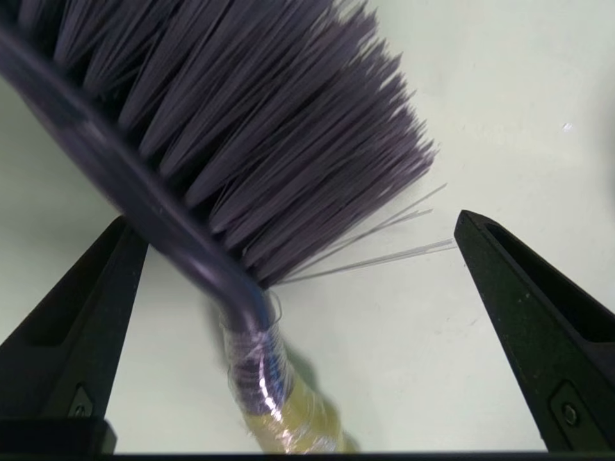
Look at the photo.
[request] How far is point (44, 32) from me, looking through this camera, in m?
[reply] 0.077 meters
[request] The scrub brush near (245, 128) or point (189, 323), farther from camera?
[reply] point (189, 323)
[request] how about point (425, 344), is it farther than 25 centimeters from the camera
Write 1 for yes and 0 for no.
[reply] 0
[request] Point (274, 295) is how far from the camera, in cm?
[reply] 15.2 centimeters
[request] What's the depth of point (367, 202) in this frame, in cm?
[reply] 11.8 centimeters
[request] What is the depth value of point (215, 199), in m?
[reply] 0.101 meters
